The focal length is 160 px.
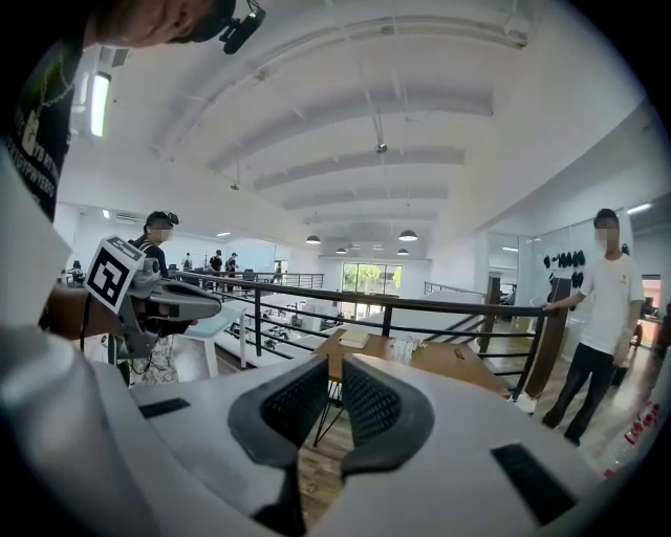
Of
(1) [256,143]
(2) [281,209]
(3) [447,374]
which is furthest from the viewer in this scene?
(2) [281,209]

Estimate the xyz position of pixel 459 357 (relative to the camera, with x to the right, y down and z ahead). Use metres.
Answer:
(0.744, 0.500, 0.740)

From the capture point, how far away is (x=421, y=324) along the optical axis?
7.577 ft

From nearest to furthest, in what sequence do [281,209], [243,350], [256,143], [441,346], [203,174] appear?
[441,346] < [243,350] < [256,143] < [203,174] < [281,209]

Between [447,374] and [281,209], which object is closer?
[447,374]

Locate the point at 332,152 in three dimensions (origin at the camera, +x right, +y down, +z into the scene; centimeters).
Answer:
(-5.2, -267.6, 301.1)

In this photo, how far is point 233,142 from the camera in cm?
228.9

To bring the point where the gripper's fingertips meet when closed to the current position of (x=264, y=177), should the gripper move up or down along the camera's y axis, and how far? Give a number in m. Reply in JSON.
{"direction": "up", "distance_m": 2.811}

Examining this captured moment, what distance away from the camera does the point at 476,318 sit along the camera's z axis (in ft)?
6.584

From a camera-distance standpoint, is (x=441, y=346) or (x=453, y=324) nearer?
(x=441, y=346)

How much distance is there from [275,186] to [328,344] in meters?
4.584

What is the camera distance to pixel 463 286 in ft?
10.729

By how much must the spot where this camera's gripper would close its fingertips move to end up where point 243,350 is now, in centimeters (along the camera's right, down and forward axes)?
(-102.2, 81.7, 143.5)

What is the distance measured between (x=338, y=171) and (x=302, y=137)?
1.142 metres

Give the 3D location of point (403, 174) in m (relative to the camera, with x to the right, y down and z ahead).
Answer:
(1.719, -2.509, 3.461)

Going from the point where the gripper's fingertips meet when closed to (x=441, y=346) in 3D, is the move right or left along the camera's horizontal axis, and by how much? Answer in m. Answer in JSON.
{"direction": "right", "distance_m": 0.731}

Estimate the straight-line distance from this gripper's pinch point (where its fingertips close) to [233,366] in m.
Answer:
2.169

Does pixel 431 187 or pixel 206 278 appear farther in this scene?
pixel 431 187

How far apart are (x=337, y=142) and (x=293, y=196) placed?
2.760 metres

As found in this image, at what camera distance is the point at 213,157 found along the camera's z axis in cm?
263.2

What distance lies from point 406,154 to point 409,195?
157.1cm

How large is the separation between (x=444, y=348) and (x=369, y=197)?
15.376 ft

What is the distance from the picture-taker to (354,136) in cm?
250.7

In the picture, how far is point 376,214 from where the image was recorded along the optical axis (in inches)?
219.19

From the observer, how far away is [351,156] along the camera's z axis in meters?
3.134

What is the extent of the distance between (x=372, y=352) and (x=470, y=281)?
11.817ft

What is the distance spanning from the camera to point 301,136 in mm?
2512
